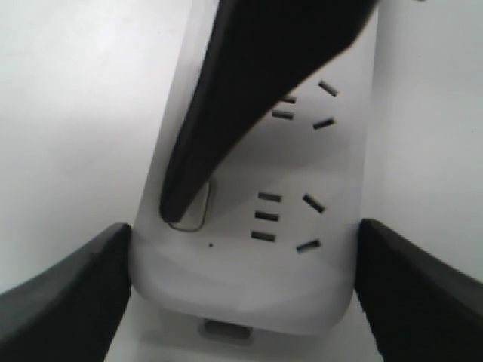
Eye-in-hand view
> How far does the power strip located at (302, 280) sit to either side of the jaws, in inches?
For the power strip located at (302, 280): 0.6 in right.
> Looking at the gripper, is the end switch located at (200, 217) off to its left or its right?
For the end switch located at (200, 217), it's left.
